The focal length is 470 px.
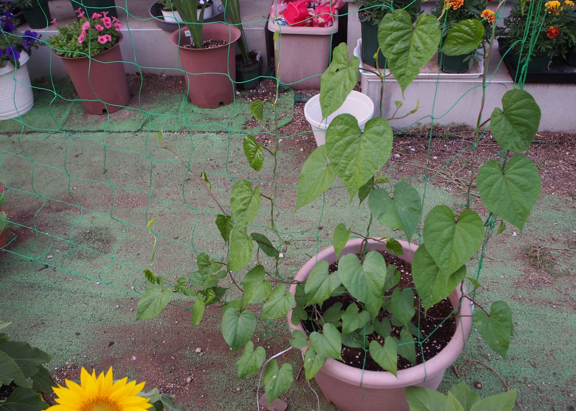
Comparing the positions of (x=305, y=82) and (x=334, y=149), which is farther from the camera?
(x=305, y=82)

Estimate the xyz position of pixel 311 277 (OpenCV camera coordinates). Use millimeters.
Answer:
(64, 192, 1255)

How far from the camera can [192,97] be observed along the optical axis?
3197 mm

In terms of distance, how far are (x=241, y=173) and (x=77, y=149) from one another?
1104 mm

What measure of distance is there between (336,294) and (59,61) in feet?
10.2

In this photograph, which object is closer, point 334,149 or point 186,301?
point 334,149

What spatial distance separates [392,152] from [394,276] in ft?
5.04

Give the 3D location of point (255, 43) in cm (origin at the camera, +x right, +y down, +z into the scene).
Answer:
(-24, -118, 343)

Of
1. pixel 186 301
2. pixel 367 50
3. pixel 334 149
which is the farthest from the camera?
pixel 367 50

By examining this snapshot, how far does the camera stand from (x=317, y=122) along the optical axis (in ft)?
7.99

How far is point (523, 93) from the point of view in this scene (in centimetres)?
95

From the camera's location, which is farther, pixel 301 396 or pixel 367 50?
pixel 367 50

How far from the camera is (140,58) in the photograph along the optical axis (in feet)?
11.7

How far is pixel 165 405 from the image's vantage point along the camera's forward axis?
1.09 meters

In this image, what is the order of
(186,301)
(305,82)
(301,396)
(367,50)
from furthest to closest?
(305,82) → (367,50) → (186,301) → (301,396)

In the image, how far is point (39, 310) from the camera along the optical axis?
202cm

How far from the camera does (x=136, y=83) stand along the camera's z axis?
3555 mm

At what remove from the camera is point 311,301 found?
1.24 meters

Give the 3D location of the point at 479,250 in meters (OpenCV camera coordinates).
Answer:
(0.86, 0.21, 2.13)

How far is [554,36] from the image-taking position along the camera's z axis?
2.44m

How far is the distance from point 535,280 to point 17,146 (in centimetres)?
302

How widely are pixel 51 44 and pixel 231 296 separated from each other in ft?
7.13

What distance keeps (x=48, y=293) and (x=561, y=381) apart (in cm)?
208
